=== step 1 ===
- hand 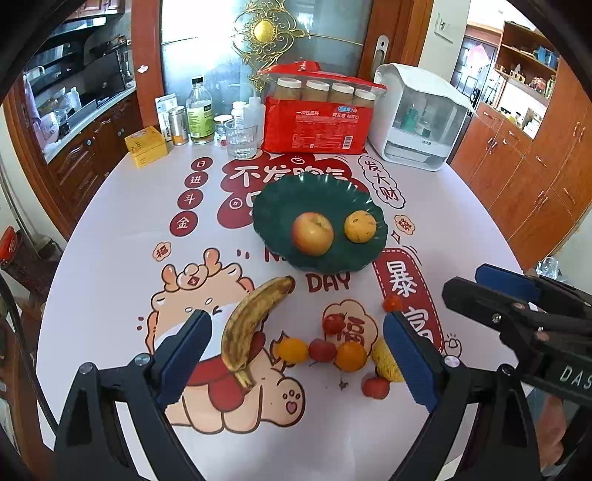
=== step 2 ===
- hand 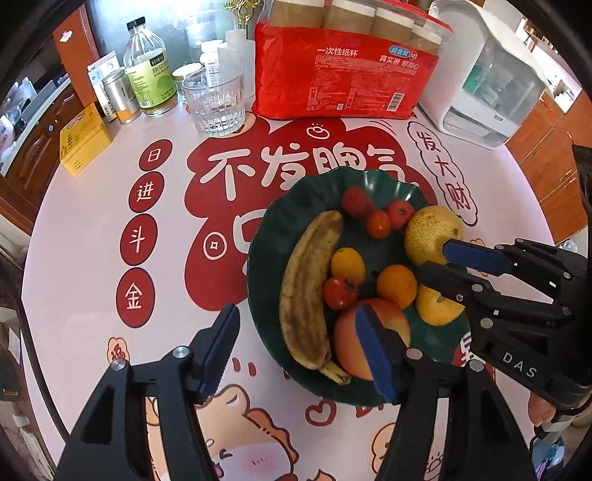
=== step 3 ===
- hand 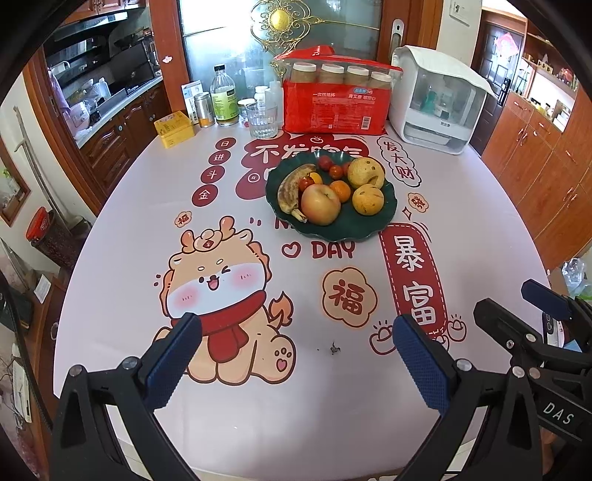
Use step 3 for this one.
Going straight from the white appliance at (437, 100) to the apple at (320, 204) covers 495 mm.
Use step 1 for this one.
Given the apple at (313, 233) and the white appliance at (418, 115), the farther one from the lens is the white appliance.
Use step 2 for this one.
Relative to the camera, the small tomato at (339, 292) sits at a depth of 163 mm.
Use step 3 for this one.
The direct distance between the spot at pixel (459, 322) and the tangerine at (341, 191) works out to 295 mm.
